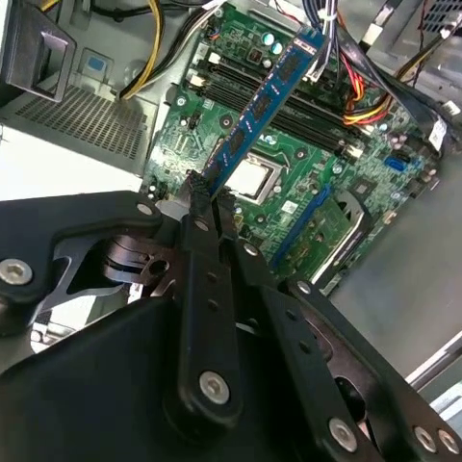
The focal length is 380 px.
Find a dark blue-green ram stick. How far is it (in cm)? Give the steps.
Location: (302, 52)
Edge pixels: (208, 180), (316, 32)
Size in pixels = √((316 - 208)² + (180 - 32)²) = 183 px
Physical size ≈ 6.7 cm
Depth = focal length · physical size / size in pixels = 380 · 6.7 / 183 = 13.9 cm
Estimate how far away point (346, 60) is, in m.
0.254
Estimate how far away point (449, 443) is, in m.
0.080
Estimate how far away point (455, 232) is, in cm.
30.9
